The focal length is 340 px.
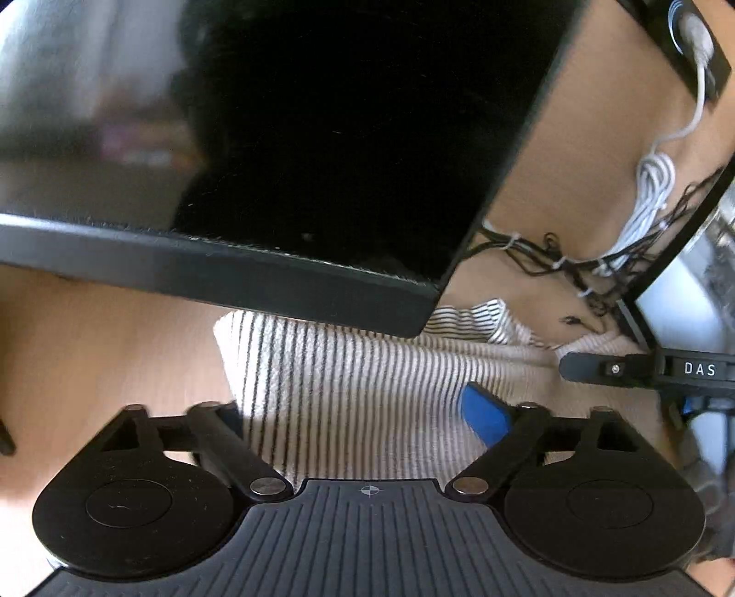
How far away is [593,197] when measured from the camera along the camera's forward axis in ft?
0.993

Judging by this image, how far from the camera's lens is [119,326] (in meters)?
0.146

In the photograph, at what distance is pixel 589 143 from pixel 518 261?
0.142 meters

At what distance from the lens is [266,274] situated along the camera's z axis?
74mm

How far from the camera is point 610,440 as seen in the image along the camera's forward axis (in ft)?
0.234

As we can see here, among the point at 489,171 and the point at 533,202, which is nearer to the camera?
the point at 489,171

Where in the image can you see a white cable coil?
(653, 193)

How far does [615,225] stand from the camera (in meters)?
0.335

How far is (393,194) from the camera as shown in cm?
6.4

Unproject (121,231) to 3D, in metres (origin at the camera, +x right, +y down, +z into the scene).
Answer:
(-0.055, -0.015, 0.061)

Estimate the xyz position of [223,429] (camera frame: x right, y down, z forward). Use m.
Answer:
(-0.038, 0.034, 0.080)

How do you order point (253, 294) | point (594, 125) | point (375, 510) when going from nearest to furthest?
1. point (375, 510)
2. point (253, 294)
3. point (594, 125)

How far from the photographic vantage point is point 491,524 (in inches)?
1.93

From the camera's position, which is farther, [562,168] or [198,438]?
[562,168]

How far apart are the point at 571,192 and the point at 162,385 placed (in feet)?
1.224

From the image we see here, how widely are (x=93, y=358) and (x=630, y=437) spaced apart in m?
0.216

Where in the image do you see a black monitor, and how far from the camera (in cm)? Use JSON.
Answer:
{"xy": [322, 152], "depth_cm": 5.7}

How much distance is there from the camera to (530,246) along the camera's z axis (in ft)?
1.073

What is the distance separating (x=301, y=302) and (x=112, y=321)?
0.452 feet
